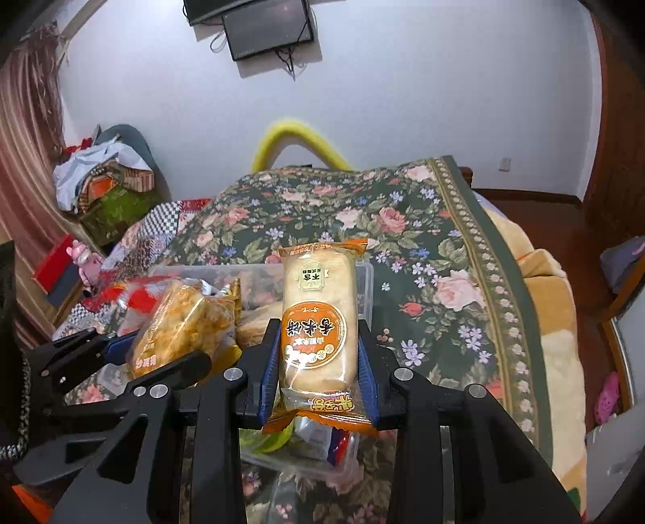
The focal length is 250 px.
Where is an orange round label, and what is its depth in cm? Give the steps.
Position in the image: (314, 328)
Endpoints: (281, 334), (346, 334)
Span in pixels = 346 - 281 = 65 px
Real span: about 2.8 cm
Depth = focal length * real span / span in pixels = 250 * 2.8 / 65 = 10.8 cm
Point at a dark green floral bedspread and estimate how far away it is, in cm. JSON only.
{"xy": [455, 313], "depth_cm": 21.9}
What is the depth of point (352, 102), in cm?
101.7
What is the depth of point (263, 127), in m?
1.144
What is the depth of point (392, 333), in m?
0.227
